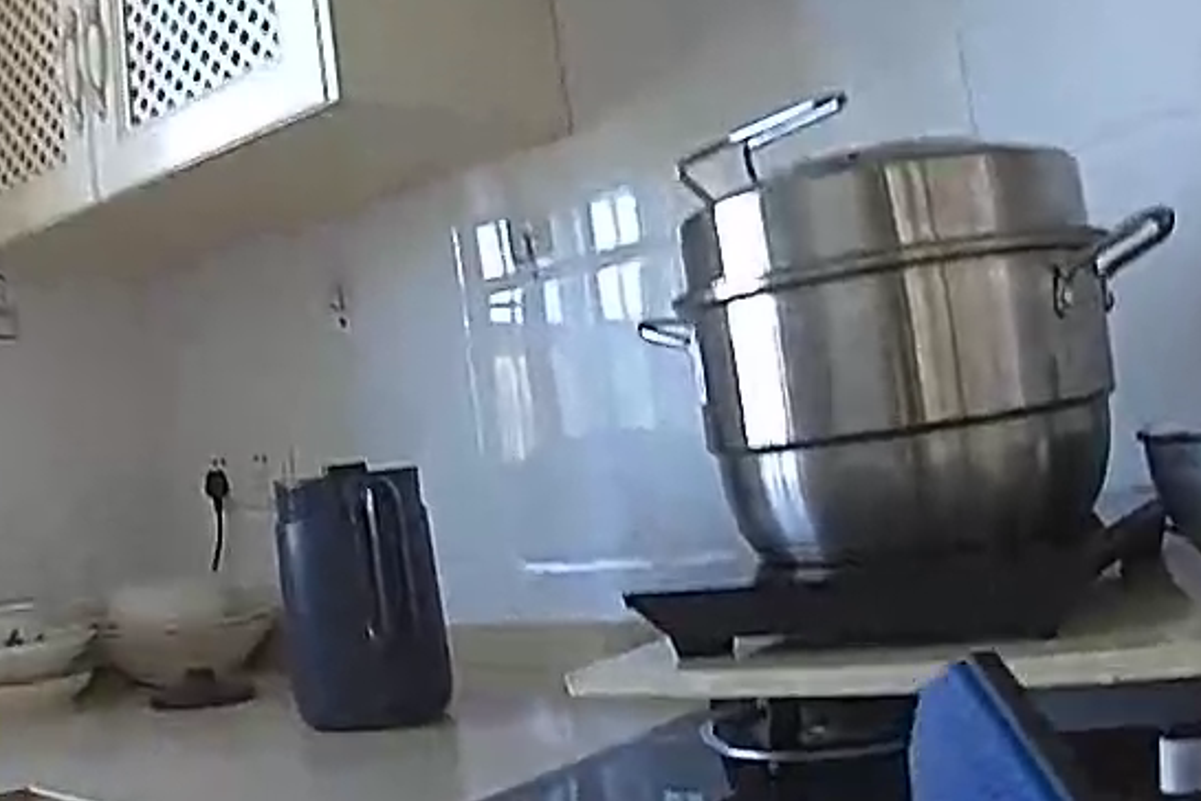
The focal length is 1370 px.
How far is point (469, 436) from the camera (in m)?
1.514
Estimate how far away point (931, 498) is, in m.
0.752
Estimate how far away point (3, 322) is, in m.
1.711
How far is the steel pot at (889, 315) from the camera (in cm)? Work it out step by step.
True span: about 26.1 cm
Opposite edges: (832, 564), (940, 144)
Span in pixels = sqrt((940 - 832)^2 + (564 - 144)^2) = 434 px
Distance from the camera = focal length * true span / span in pixels = 1370 * 26.1 / 434 = 82.4 cm
